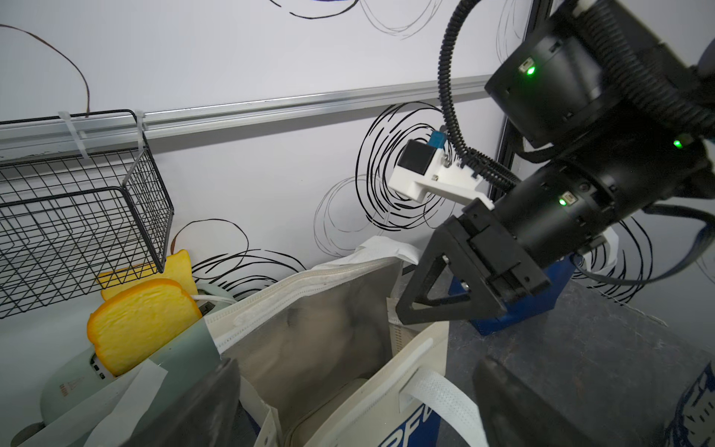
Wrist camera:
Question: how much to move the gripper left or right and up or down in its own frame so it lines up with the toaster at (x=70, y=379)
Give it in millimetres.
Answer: The gripper should go 344 millimetres left and 201 millimetres down.

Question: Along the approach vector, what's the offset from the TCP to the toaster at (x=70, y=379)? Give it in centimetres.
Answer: Roughly 12.7 centimetres ahead of the tips.

